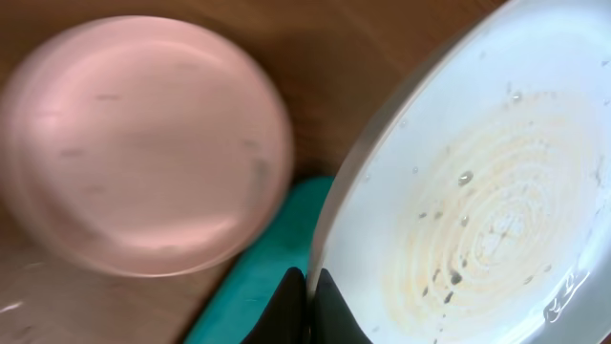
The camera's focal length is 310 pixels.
- how far is the white plate at 463,238 away from the gripper tips
[inches] Digits only.
= 2.6
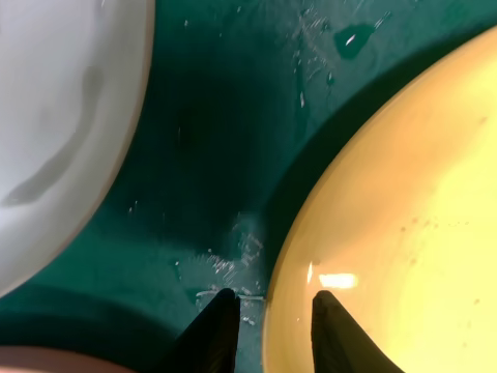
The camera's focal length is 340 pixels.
- how far is the white plate at 48,58 away from the gripper tips
[inches] Digits only.
= 3.5
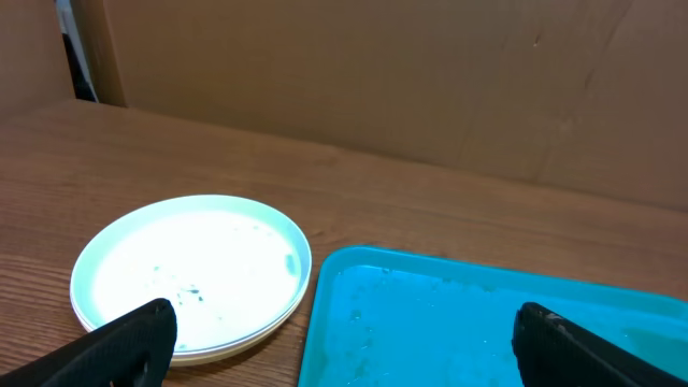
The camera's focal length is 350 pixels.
- how far is the light blue plate at 412,328 away from the gripper tips
[inches] Digits only.
= 8.8
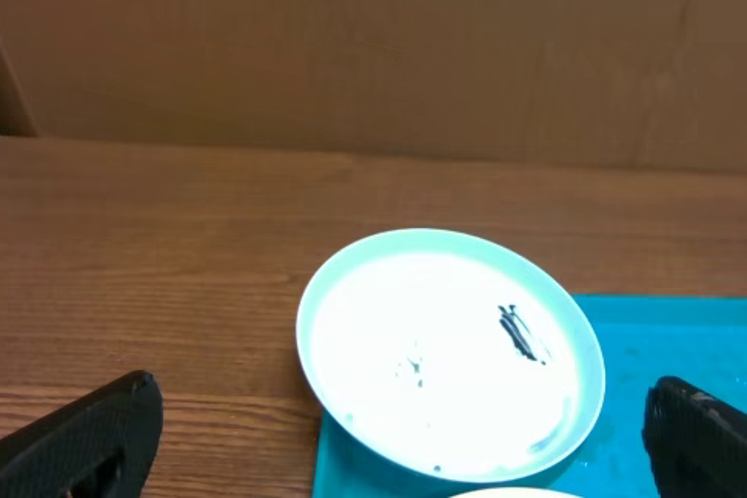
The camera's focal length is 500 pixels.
- how far is the light blue plate at 418,242 away from the gripper tips
[inches] Digits only.
= 10.5
